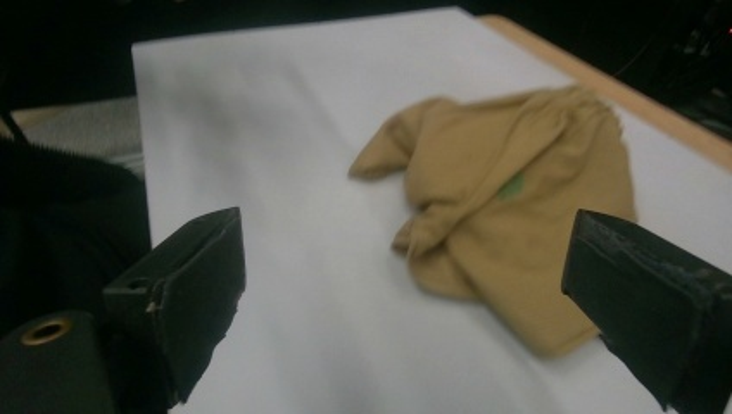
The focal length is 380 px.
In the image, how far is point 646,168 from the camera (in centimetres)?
35.2

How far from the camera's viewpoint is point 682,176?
0.344 m

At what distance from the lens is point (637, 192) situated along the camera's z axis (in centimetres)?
32.6

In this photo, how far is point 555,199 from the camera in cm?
26.3

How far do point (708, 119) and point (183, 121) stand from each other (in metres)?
2.088

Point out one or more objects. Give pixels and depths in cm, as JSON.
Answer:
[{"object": "small green tag", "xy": [511, 187], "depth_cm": 25.4}]

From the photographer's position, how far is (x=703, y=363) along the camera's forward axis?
2.33 inches

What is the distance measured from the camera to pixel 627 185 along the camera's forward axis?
269mm

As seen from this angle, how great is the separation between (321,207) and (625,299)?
239mm

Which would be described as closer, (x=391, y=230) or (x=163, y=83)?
(x=391, y=230)

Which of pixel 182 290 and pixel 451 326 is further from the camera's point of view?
pixel 451 326

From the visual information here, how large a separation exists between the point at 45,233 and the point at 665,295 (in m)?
0.379

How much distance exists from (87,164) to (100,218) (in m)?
0.080

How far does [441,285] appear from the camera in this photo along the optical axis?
0.241 meters

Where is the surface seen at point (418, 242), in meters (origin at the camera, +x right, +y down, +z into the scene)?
(0.034, 0.023, 0.239)

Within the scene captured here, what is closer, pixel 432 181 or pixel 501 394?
pixel 501 394

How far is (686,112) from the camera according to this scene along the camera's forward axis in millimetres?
1640

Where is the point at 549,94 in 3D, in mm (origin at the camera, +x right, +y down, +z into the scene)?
(143, -87, 289)
